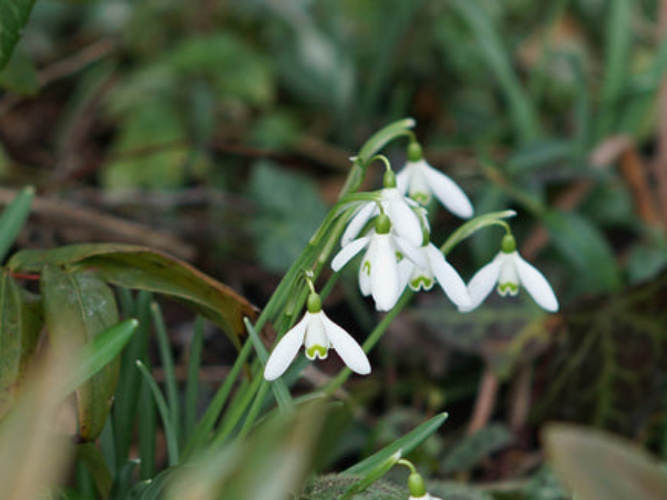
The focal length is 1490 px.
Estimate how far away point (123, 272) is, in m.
0.493
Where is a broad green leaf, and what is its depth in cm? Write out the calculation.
Location: (147, 278)
Opposite edges: (16, 253), (255, 309)
Size in the image = √((255 − 16)² + (309 − 253)²) = 245 px
Actual size ≈ 8.1 cm
Distance from the camera = focal length × actual size / size in the image = 1490 × 8.1 / 245 = 49.3 cm
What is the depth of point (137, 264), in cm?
49.3
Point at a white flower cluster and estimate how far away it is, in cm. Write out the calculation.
Location: (405, 264)
Opposite edges: (264, 371), (506, 227)
Size in the image = √((506 − 264)² + (371 − 227)²) = 282 px
Actual size ≈ 8.6 cm
Distance from the camera = focal length × actual size / size in the image = 1490 × 8.6 / 282 = 45.4 cm
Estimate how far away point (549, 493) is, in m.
0.619
